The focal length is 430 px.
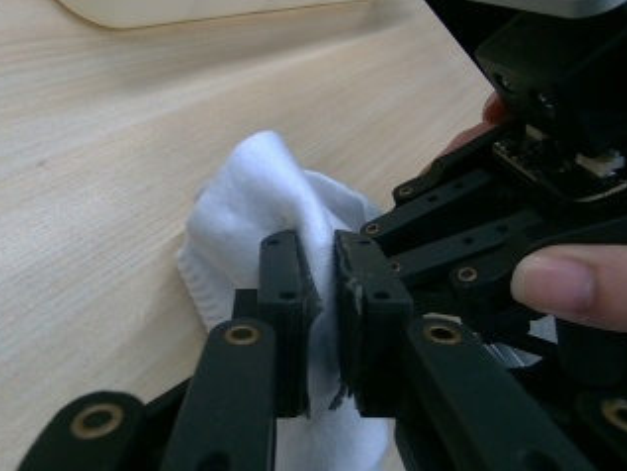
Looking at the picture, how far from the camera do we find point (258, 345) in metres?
0.060

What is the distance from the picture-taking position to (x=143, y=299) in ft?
0.483

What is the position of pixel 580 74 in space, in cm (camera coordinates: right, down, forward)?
(6.5, -3.9, 10.9)

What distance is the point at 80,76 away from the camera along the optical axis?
168 millimetres

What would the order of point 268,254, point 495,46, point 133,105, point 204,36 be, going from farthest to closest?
1. point 204,36
2. point 133,105
3. point 495,46
4. point 268,254

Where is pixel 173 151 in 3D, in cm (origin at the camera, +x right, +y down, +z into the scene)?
(-6.1, -3.6, 18.0)

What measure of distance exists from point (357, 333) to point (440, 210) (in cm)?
8.9

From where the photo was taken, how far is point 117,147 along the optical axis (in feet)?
0.542

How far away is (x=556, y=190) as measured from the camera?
0.416 feet

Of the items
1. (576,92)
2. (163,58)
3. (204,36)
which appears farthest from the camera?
(204,36)

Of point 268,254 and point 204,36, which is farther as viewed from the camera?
point 204,36

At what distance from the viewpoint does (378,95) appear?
0.301m

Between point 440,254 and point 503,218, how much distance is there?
2.2 cm

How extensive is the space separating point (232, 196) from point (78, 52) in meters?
0.125

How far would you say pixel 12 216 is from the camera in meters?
0.132

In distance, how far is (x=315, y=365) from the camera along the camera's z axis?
0.280 feet

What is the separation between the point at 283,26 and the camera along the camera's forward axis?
268 mm

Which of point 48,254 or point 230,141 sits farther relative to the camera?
point 230,141

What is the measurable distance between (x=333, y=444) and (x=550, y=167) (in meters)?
0.103

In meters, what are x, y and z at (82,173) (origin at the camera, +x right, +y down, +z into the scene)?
(-0.086, -0.023, 0.152)

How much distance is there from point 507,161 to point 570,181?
0.021m

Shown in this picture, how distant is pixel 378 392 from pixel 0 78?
0.169 metres

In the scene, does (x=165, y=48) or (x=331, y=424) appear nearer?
(x=331, y=424)
